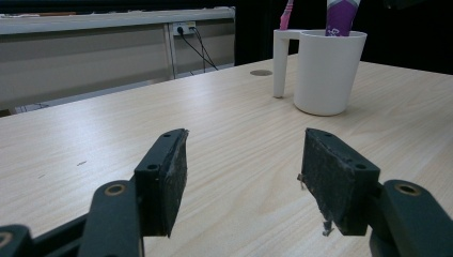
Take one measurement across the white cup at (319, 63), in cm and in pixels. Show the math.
Real span ≈ 11.6 cm
Edges: (319, 30), (319, 115)
Apparent span = 115 - 30 = 85 px
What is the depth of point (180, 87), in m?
0.424
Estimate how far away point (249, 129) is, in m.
0.279
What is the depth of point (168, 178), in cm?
7.5
